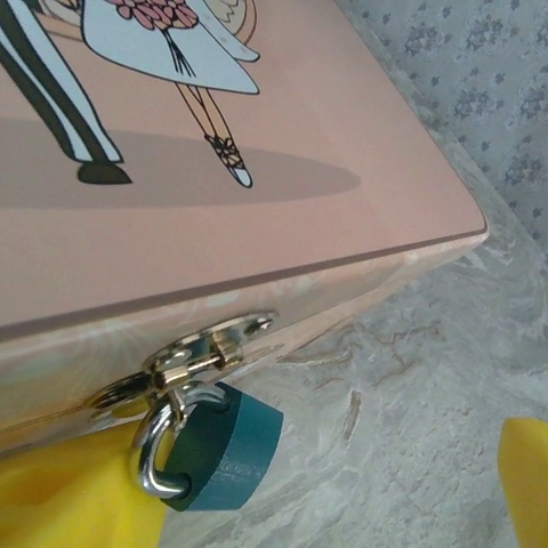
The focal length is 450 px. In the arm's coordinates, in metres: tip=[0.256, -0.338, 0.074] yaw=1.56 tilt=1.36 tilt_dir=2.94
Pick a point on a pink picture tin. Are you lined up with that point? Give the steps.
Pink picture tin: at (246, 218)
Where the gripper would land if lowered vertically: (188, 513)
Error right in the image ≈ -0.042 m (measured parallel to the ground, though from here the point appears right of the landing spot)
Error up in the image ≈ 0.014 m
Image right, in the arm's axes = (cos(yaw), sin(yaw)) = (cos(1.56), sin(1.56)) = (0.011, 1.000)
Image up, in the arm's axes = (-sin(yaw), cos(yaw)) = (-1.000, 0.011)
Move = error right × image right + error up × image up = -0.042 × (0.011, 1.000) + 0.014 × (-1.000, 0.011) = (-0.014, -0.042) m
Target = tip + move = (0.256, -0.338) + (-0.014, -0.042) = (0.242, -0.380) m
Length of the move = √((-0.014)² + (-0.042)²) = 0.044 m
Lined up (within 0.02 m)? 0.044 ≥ 0.02, so no
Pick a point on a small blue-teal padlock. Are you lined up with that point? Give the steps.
Small blue-teal padlock: at (216, 451)
Where the gripper would land if lowered vertically: (188, 513)
Error right in the image ≈ -0.024 m (measured parallel to the ground, though from here the point appears right of the landing spot)
Error up in the image ≈ -0.008 m (measured parallel to the ground, though from here the point appears above the landing spot)
Image right, in the arm's axes = (cos(yaw), sin(yaw)) = (cos(1.56), sin(1.56)) = (0.011, 1.000)
Image up, in the arm's axes = (-sin(yaw), cos(yaw)) = (-1.000, 0.011)
Move = error right × image right + error up × image up = -0.024 × (0.011, 1.000) + (-0.008) × (-1.000, 0.011) = (0.008, -0.024) m
Target = tip + move = (0.256, -0.338) + (0.008, -0.024) = (0.264, -0.362) m
Length of the move = √(0.008² + (-0.024)²) = 0.025 m
Lined up (within 0.02 m)? 0.025 ≥ 0.02, so no
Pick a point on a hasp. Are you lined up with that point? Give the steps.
Hasp: at (193, 348)
Where the gripper would land if lowered vertically: (188, 513)
Error right in the image ≈ -0.039 m
Error up in the image ≈ -0.003 m
Image right, in the arm's axes = (cos(yaw), sin(yaw)) = (cos(1.56), sin(1.56)) = (0.011, 1.000)
Image up, in the arm's axes = (-sin(yaw), cos(yaw)) = (-1.000, 0.011)
Move = error right × image right + error up × image up = -0.039 × (0.011, 1.000) + (-0.003) × (-1.000, 0.011) = (0.003, -0.039) m
Target = tip + move = (0.256, -0.338) + (0.003, -0.039) = (0.259, -0.377) m
Length of the move = √(0.003² + (-0.039)²) = 0.039 m
Lined up (within 0.02 m)? 0.039 ≥ 0.02, so no
